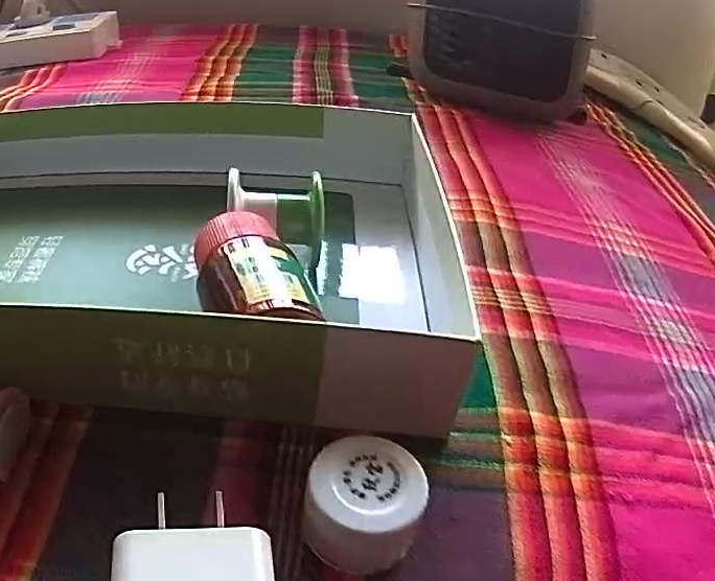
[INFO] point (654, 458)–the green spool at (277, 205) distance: 14.2 cm
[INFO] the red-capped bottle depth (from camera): 16.7 cm
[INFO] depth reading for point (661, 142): 44.6 cm
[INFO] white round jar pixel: (366, 501)
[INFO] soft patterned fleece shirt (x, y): Not in frame
